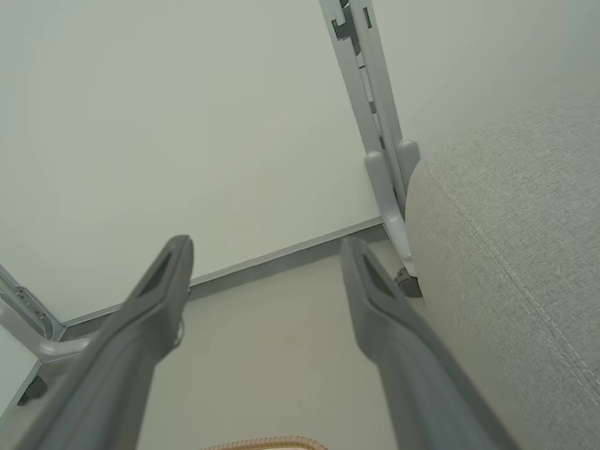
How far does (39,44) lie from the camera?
0.622 metres

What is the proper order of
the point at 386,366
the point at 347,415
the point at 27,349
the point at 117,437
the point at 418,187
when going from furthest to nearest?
the point at 27,349
the point at 347,415
the point at 418,187
the point at 386,366
the point at 117,437

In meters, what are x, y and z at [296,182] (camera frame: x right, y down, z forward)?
(-0.010, -0.092, 0.816)

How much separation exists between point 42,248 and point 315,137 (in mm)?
722

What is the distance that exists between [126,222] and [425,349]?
0.875 m

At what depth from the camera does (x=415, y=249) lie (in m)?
0.536

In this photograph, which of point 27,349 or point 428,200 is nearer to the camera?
point 428,200

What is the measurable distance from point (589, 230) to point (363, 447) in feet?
1.425

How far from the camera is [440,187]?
1.464 feet

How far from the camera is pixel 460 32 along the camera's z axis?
68.2cm

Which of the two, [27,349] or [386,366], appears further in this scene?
[27,349]

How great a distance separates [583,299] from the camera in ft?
0.861

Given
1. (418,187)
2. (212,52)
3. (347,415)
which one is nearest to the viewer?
(418,187)

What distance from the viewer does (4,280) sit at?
870 millimetres

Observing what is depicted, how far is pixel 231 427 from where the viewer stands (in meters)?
0.653

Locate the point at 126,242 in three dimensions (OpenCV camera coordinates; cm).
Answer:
(-42.4, 4.4, 86.4)

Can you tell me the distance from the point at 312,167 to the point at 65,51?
53.3 cm

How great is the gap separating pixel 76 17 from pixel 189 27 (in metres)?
0.205

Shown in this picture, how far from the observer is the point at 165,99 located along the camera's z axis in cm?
70.0

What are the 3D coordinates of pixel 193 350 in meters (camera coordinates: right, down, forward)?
(-0.248, 0.293, 0.842)

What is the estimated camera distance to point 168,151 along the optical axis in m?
0.755

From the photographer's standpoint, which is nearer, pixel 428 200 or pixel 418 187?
pixel 428 200

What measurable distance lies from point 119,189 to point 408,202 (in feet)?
1.998
